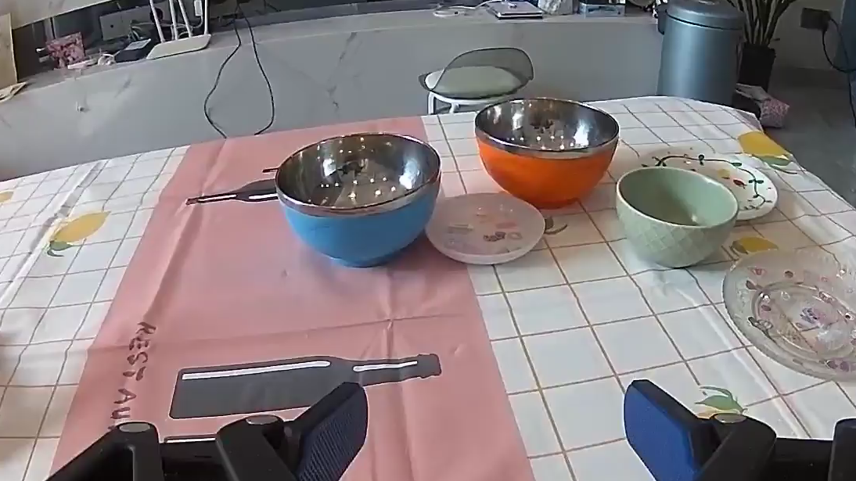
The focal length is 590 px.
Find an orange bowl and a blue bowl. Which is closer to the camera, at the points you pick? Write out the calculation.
Orange bowl: pixel (545, 181), depth ~ 46.3 cm
Blue bowl: pixel (360, 228), depth ~ 38.2 cm
Depths: 38.2 < 46.3
Closer to the camera: blue bowl
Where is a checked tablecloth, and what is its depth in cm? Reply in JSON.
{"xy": [571, 326], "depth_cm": 37.9}
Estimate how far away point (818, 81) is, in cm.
211.8
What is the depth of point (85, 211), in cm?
50.0
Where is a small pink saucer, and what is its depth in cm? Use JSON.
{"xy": [485, 228], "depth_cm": 47.2}
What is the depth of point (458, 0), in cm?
176.8
